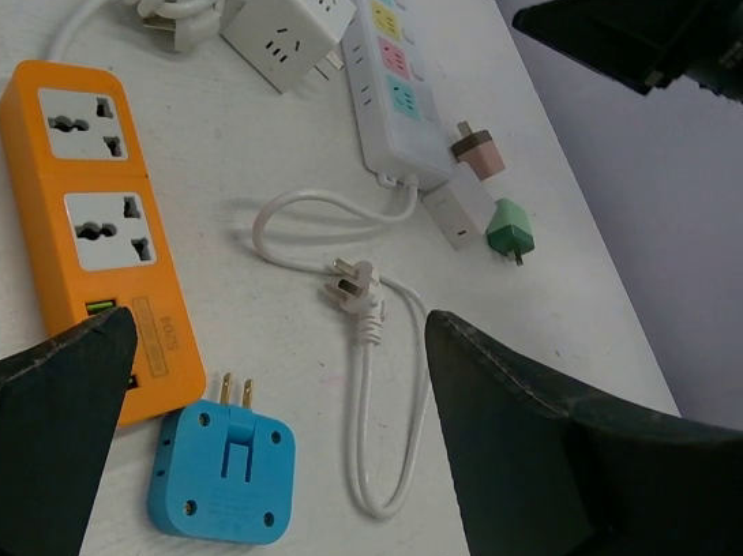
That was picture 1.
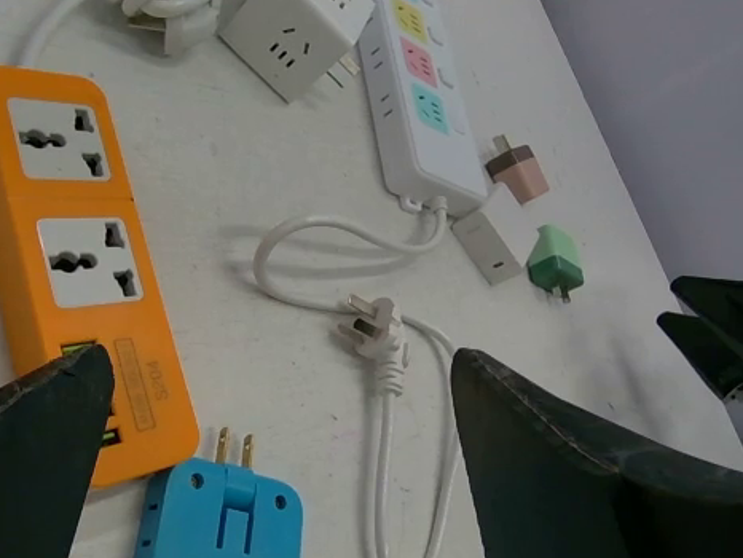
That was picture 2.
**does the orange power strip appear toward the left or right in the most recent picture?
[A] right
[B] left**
[B] left

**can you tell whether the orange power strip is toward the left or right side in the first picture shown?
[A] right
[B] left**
[B] left

